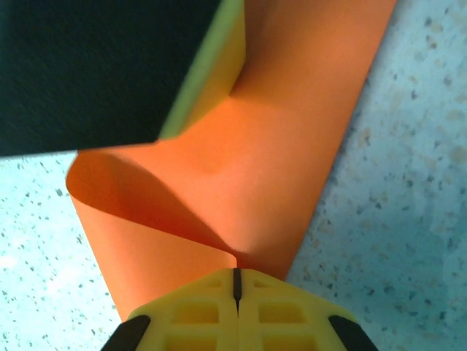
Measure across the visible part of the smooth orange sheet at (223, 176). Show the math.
Real size ≈ 13.2 cm
Edge pixels: (106, 283), (383, 31)
Size in the image = √((383 − 106)² + (283 − 31)²) = 374 px
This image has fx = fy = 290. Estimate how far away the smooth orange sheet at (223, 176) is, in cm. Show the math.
Depth = focal length × real size ÷ size in the image = 290 × 13.2 ÷ 374 = 10.2 cm
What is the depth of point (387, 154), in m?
0.082
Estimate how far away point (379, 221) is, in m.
0.084
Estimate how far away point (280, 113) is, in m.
0.089
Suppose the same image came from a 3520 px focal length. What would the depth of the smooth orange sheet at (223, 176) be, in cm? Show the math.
Depth = focal length × real size ÷ size in the image = 3520 × 13.2 ÷ 374 = 124.2 cm
